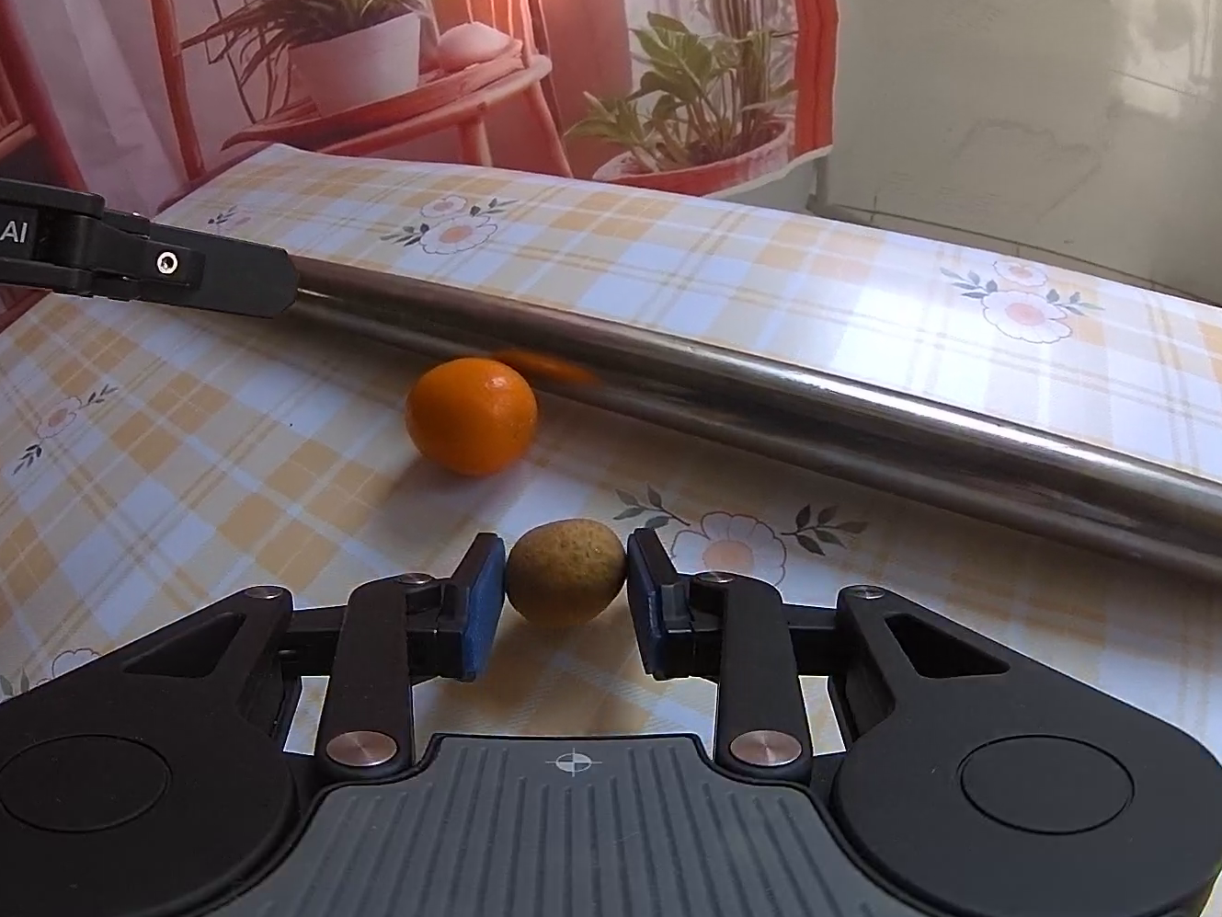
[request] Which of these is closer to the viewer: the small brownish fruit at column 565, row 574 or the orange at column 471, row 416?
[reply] The small brownish fruit
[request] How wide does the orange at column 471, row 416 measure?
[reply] Approximately 4.1 cm
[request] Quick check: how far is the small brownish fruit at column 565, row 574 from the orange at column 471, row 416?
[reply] Approximately 7.2 cm
